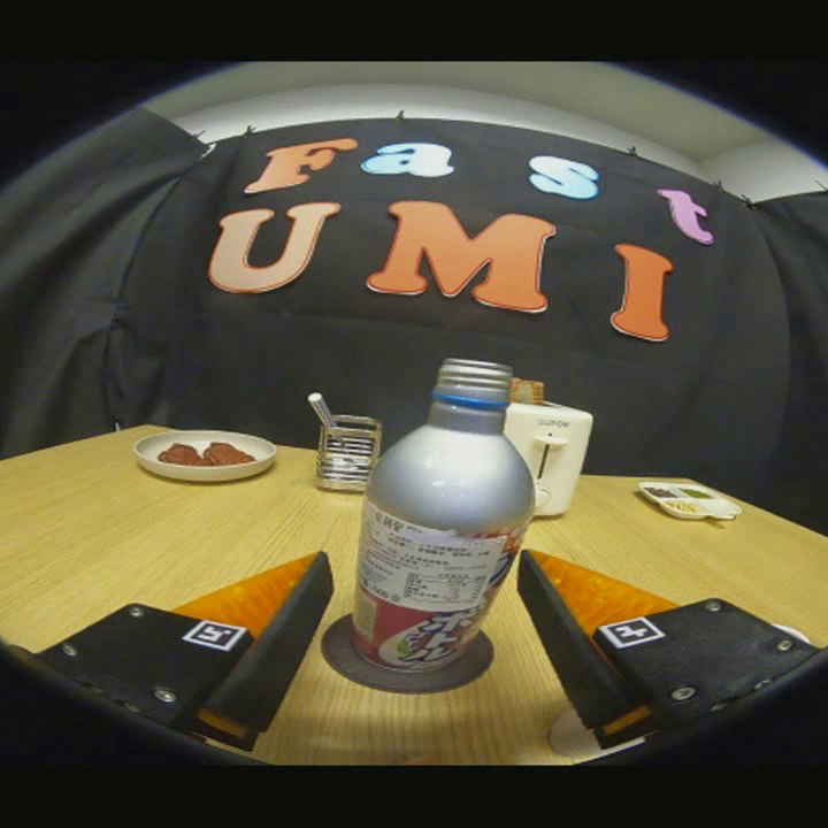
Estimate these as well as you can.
If the only one of the white toaster and the bottle at (443, 523) left unmoved is the one nearest the lens, is the bottle at (443, 523) left unmoved?
Answer:
yes
With a depth crop keeping only points farther than some threshold, which of the bottle at (443, 523) or the white toaster could be kept while the other is removed?
Answer:
the white toaster
Panning which way, right or left, would be a mistake if you want the white toaster centred in the shot?
Answer:
left
